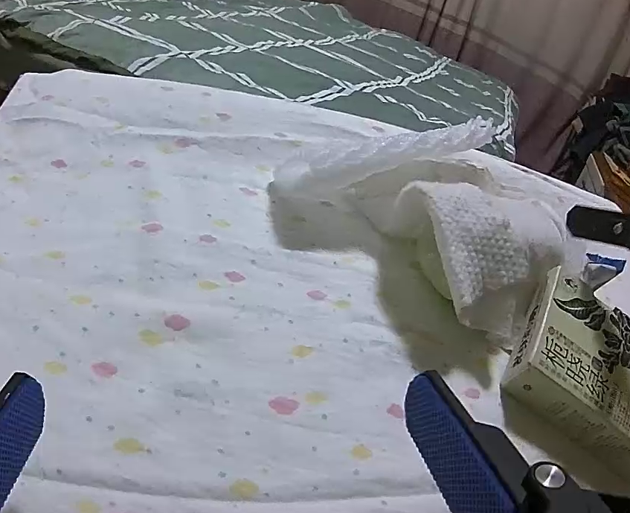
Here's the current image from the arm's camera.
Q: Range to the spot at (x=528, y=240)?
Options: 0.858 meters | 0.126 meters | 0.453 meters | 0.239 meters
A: 0.239 meters
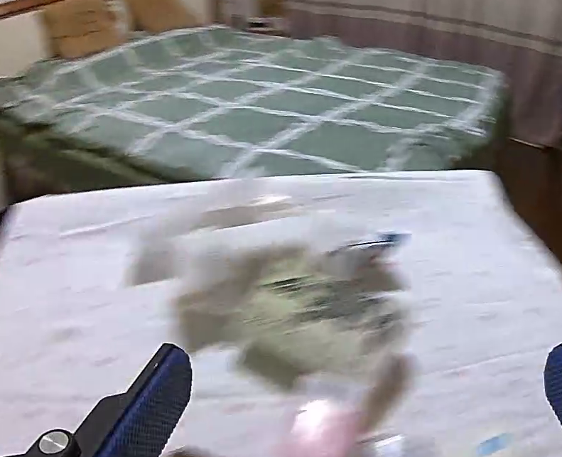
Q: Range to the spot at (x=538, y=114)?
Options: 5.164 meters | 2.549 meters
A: 2.549 meters
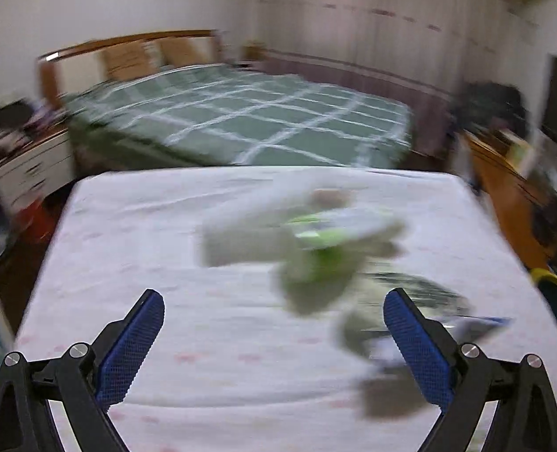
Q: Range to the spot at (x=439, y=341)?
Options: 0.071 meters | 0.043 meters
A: 0.071 meters
